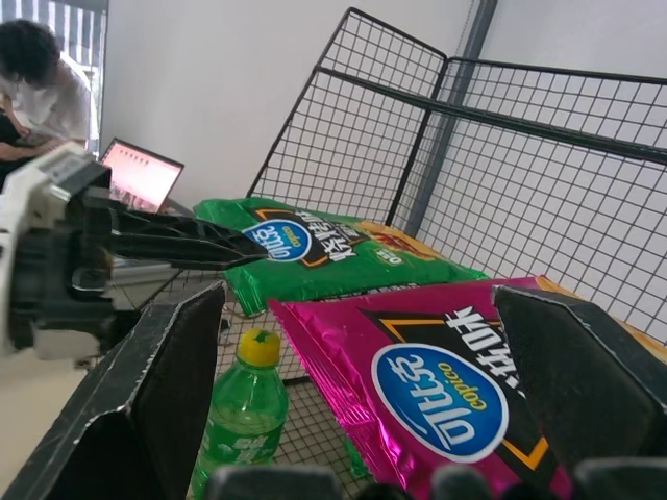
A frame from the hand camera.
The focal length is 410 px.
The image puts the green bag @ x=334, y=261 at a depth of 0.260 meters.
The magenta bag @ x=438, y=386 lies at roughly 0.143 meters from the camera.
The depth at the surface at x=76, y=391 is 0.062 meters.
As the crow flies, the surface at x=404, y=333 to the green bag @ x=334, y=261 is 0.102 meters.
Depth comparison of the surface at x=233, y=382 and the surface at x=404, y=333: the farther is the surface at x=233, y=382.
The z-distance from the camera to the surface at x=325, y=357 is 0.151 meters.
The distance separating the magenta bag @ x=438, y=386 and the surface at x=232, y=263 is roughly 0.124 meters.
